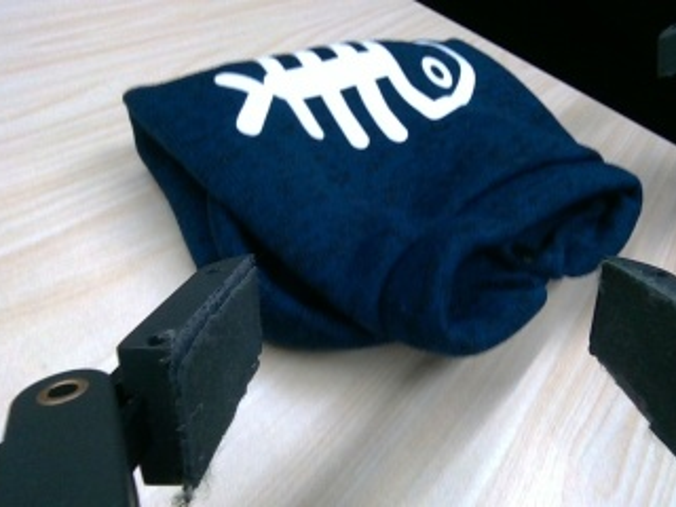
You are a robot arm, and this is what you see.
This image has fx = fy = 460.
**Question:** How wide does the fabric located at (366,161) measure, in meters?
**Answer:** Close to 0.22 m.

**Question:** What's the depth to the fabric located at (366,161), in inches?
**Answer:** Approximately 8 in.

